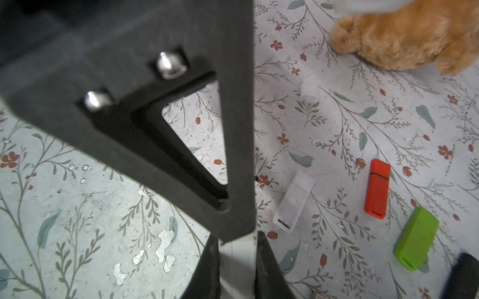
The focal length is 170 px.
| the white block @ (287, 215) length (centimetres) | 5.5 |
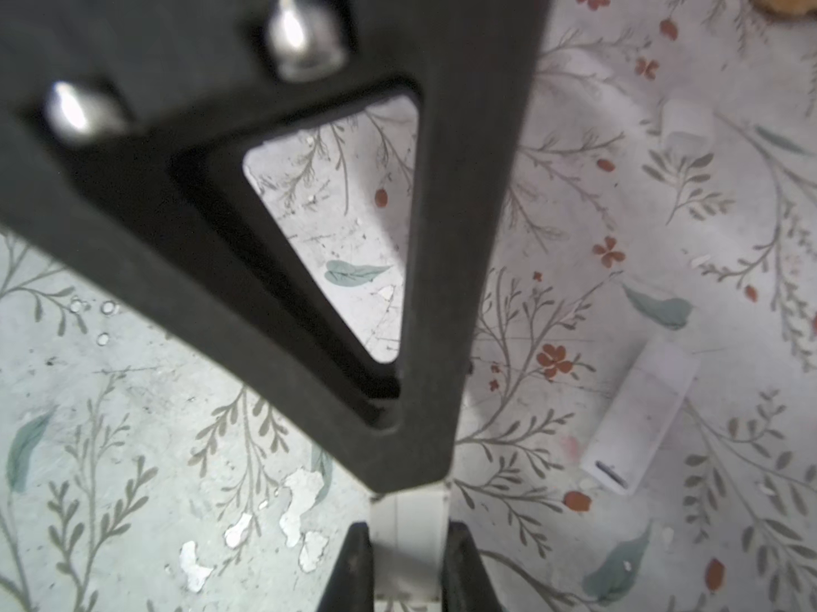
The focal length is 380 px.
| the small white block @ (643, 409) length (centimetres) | 5.5 |
